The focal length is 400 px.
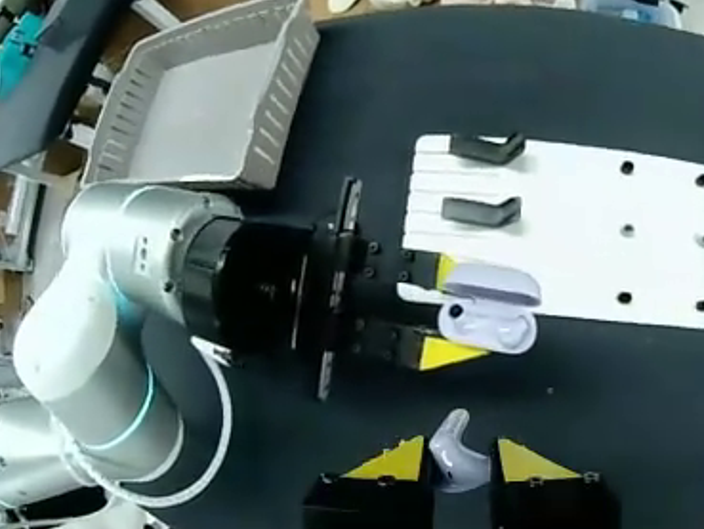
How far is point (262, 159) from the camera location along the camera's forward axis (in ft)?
1.332

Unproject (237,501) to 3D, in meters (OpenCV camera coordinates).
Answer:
(-0.156, 0.274, 0.414)

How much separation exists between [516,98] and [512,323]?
27.3cm

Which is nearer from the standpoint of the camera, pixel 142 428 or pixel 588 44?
pixel 142 428

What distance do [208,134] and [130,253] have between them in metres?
0.300

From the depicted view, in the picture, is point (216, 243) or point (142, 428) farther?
point (142, 428)

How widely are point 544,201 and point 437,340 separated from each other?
0.195 m

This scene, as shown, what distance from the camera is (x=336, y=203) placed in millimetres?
409

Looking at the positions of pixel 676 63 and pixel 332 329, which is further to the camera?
pixel 676 63

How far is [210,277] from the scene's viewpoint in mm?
177

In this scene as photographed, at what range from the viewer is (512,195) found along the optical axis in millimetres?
334

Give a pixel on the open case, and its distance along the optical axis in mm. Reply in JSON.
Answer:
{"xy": [487, 310], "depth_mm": 190}

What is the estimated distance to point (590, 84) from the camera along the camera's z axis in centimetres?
32.6

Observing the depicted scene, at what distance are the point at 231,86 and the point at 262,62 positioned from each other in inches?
2.09

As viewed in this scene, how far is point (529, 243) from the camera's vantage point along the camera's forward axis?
322 millimetres

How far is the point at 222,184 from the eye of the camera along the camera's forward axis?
1.345ft

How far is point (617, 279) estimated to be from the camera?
0.945ft

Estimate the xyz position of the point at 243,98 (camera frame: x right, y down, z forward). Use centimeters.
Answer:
(-15.4, -21.5, 49.1)

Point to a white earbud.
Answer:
(455, 453)
